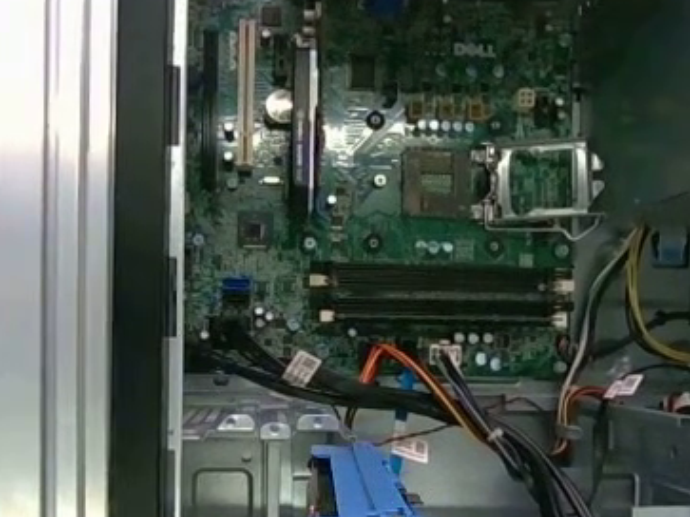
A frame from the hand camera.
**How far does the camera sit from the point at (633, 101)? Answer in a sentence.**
The estimated depth of the point at (633, 101) from the camera is 0.428 m.

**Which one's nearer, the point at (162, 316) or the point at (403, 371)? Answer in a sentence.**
In this photo, of the point at (162, 316) and the point at (403, 371), the one closer to the camera is the point at (162, 316).

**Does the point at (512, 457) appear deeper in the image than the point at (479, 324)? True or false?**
False.

